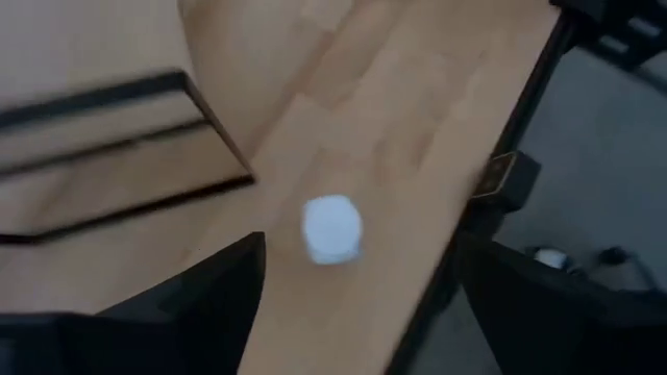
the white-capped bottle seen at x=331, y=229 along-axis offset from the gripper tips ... 11.0 centimeters.
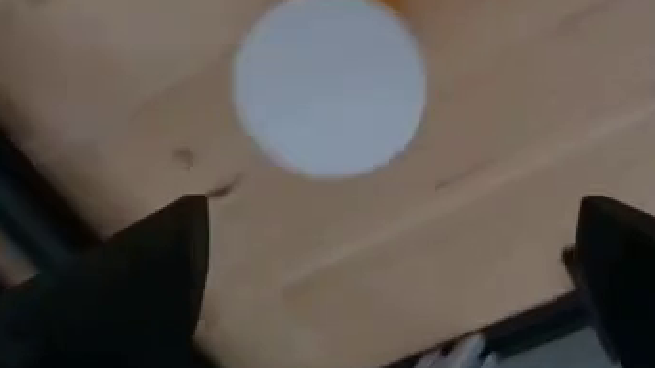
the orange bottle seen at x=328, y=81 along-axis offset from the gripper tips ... 4.1 centimeters.
